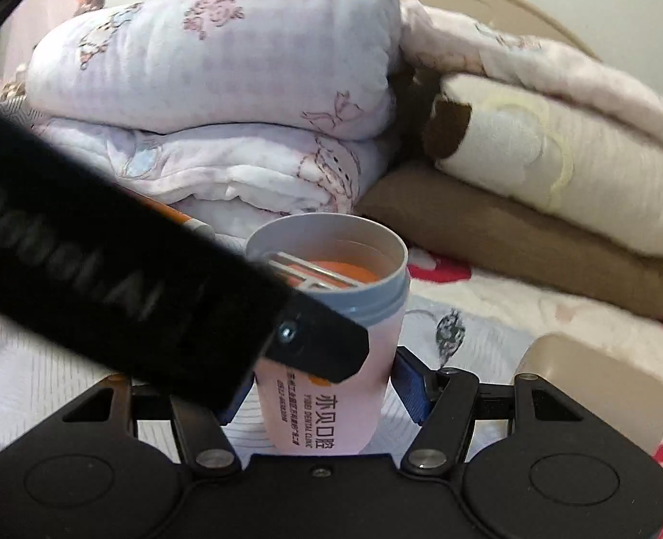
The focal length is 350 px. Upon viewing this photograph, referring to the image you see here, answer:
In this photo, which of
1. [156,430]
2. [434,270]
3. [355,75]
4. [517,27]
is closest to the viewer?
[156,430]

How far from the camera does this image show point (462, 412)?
0.238 feet

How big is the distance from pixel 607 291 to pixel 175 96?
0.621 meters

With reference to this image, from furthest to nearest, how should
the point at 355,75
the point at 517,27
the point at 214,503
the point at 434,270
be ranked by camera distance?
1. the point at 517,27
2. the point at 434,270
3. the point at 355,75
4. the point at 214,503

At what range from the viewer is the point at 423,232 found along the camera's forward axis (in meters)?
0.452

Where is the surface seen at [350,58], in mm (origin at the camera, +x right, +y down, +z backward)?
(21, -216, -322)

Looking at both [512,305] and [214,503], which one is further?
[512,305]

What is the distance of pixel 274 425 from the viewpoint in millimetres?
121

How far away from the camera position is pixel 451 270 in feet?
1.479

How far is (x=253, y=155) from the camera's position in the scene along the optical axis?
0.370 metres

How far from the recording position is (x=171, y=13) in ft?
1.070

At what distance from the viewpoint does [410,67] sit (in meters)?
0.474

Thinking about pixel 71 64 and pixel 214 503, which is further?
pixel 71 64

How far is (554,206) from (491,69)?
19.4 centimetres

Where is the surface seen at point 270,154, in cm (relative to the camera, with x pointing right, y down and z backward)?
(-6.4, -12.3, -36.9)

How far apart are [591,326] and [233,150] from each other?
1.585ft

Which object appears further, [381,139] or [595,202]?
[381,139]

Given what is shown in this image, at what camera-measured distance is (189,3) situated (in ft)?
1.053

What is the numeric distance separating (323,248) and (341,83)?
27.9 centimetres

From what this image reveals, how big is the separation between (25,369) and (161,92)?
343 millimetres

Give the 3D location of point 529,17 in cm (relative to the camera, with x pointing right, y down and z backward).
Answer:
(47.1, -59.2, -58.9)

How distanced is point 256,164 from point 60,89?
36.9cm

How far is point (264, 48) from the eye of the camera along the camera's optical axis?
31.7 cm
